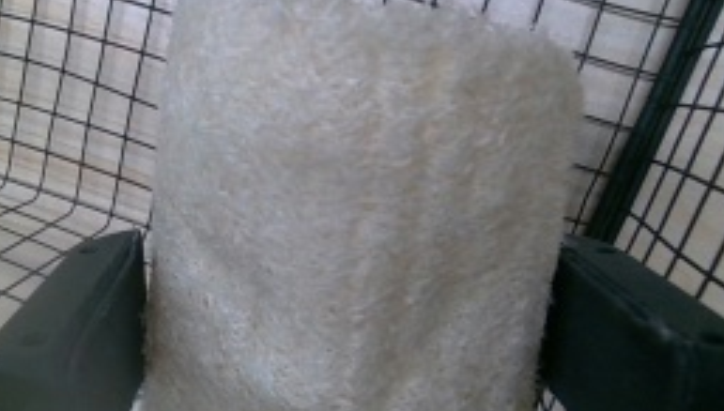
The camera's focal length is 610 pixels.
Estimate how far from the lens the cream fuzzy towel roll at x=356, y=277 is. Report lengths in inches. Format: JSON
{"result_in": 2.8}
Estimate how far from the lens the surface at x=364, y=333 is. Report lengths in inches. Format: JSON
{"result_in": 2.9}
Estimate how far from the lens the surface at x=505, y=325 is. Report lengths in inches. Format: JSON
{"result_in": 3.2}
Estimate how far from the lens the surface at x=671, y=336 is. Report lengths in inches. Format: JSON
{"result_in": 2.8}
Estimate how far from the lens the surface at x=635, y=99 is. Report lengths in inches. Format: JSON
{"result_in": 6.3}
Estimate how far from the lens the surface at x=190, y=198 is. Report lengths in inches. Format: JSON
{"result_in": 2.9}
